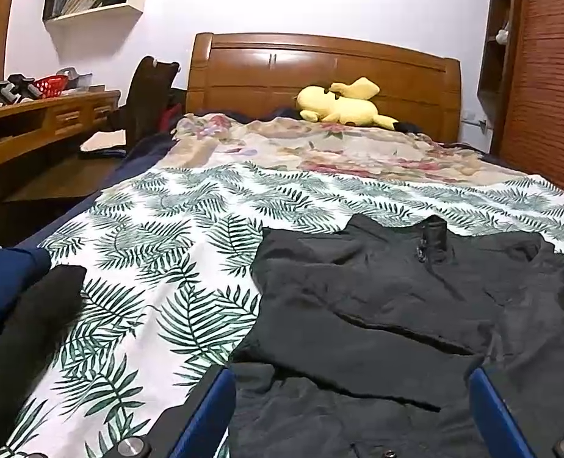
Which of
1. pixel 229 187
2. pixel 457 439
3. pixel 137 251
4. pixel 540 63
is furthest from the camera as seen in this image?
pixel 540 63

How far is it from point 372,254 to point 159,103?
3.735 feet

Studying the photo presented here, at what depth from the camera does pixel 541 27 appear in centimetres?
114.0

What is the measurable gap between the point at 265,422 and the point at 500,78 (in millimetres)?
1906

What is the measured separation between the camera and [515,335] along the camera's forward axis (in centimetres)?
27.3

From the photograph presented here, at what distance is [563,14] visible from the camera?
0.989 meters

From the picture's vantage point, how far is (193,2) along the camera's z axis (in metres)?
1.588

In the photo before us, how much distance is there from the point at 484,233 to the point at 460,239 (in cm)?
11.2

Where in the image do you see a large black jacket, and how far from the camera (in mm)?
[422, 354], 277 mm

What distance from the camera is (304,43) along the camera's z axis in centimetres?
164.3

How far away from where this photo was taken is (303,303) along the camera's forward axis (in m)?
0.335

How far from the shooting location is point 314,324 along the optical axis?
311 millimetres

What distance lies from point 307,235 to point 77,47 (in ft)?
6.132

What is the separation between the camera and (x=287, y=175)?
88.3cm

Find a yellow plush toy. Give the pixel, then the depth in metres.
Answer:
(342, 101), 1.564 metres

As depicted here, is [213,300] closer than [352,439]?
No

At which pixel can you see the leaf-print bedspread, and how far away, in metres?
(165, 244), 0.480 metres

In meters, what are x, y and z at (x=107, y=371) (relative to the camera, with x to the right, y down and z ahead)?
(-0.129, 0.094, 0.235)

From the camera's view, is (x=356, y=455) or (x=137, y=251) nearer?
(x=356, y=455)

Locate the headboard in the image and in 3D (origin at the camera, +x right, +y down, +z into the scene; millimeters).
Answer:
(324,74), at (171, -725, 1652)

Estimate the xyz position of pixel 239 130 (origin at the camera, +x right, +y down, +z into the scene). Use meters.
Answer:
(-0.170, -0.378, 1.415)
